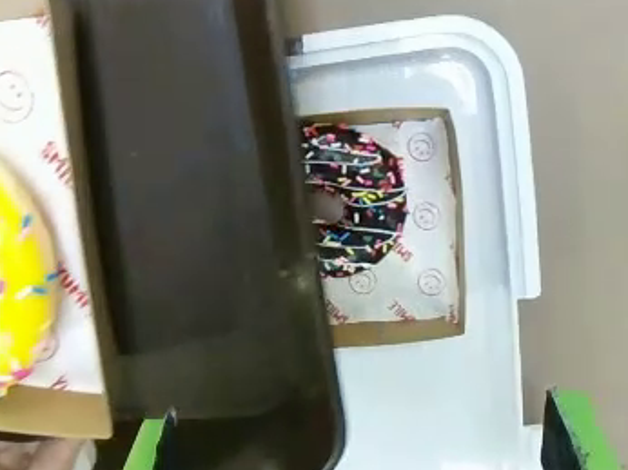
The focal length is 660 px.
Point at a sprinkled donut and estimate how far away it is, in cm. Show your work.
Pixel: (351, 167)
Opposite edges: (346, 126), (369, 266)
Size in the image = sqrt((369 - 346)**2 + (266 - 126)**2) = 142 px
True size ~ 8.4 cm
Distance from the camera = focal length * true size / size in the image = 660 * 8.4 / 142 = 39.0 cm
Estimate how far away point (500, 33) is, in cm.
39.4
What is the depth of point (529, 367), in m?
0.447
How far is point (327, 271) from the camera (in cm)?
39.8
